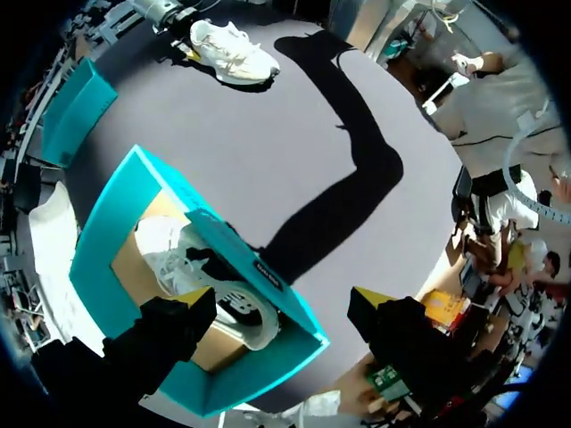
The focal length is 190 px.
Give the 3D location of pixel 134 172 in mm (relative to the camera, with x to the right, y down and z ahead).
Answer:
(-227, -70, 214)

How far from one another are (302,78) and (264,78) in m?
0.11

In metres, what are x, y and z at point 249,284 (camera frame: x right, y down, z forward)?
(-0.051, 0.098, 0.264)

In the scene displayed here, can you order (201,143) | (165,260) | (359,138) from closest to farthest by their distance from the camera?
(165,260), (201,143), (359,138)

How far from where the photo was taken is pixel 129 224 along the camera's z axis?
0.29 m

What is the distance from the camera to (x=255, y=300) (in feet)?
0.81

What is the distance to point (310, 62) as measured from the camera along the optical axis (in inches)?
14.38

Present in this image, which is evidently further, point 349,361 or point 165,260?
point 349,361

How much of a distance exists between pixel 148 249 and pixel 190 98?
34.1 cm

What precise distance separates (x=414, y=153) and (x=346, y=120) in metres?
0.20

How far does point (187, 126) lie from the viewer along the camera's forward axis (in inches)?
13.07

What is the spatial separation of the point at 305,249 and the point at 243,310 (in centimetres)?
15.7

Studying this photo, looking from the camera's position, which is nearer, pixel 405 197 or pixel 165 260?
pixel 165 260

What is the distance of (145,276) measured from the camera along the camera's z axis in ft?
0.99

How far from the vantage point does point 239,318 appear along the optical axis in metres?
0.28

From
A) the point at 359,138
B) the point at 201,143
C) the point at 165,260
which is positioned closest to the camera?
the point at 165,260

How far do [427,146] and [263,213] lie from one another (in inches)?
19.08

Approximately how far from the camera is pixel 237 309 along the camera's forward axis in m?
0.28

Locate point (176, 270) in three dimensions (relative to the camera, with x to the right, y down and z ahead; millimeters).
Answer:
(-153, 74, 230)

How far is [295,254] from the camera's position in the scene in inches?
13.44

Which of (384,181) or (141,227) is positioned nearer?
(141,227)

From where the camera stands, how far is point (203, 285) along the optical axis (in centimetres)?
22.0

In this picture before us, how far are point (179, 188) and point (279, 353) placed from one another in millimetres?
295
